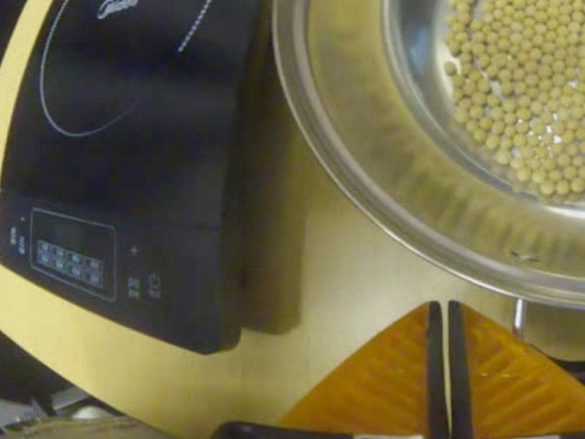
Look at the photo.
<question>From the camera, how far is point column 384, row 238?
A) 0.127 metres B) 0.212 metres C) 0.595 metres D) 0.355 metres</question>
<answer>B</answer>
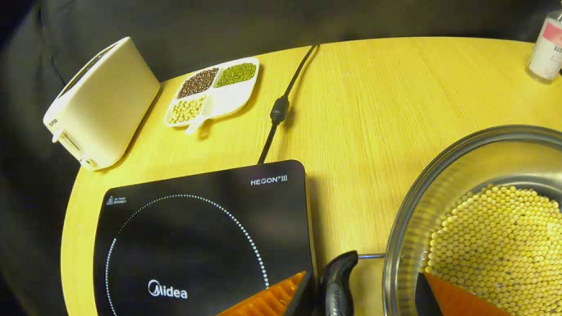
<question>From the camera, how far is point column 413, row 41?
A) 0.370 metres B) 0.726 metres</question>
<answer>A</answer>
